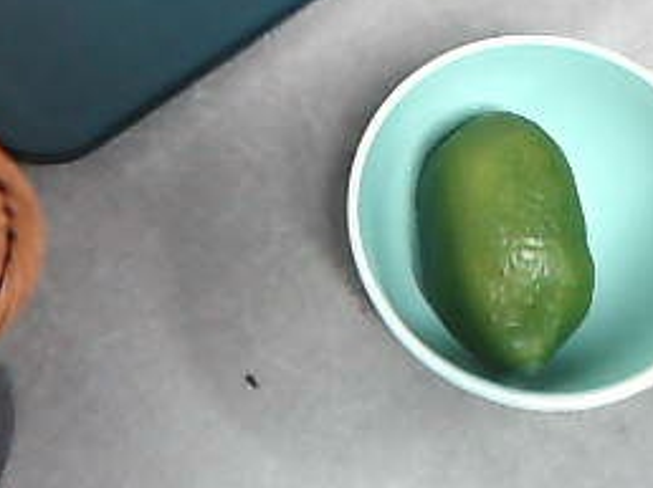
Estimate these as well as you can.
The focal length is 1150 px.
Along the viewing direction, how far away is point (21, 87)? No need to be exact.
Answer:
About 41 centimeters
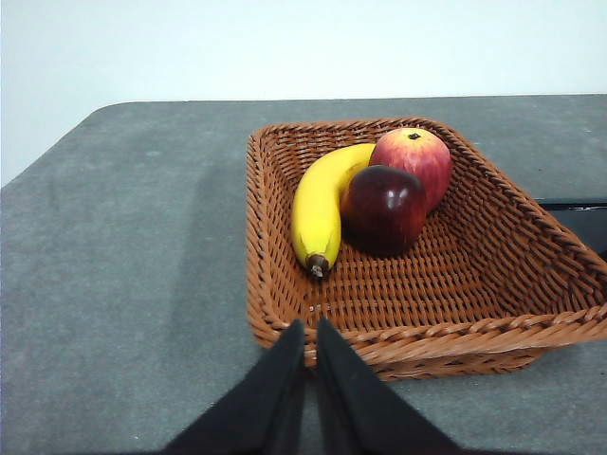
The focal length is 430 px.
Along the viewing direction, how far away is the dark maroon fruit at (381, 207)? No need to be exact.
Answer:
About 30 centimeters
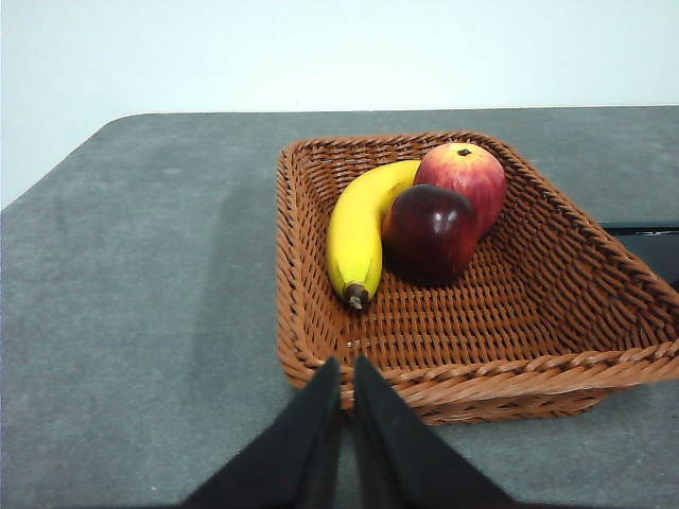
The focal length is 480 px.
Along the viewing direction, how far away is the banana at (355, 227)? No need to be exact.
Answer:
About 32 centimeters
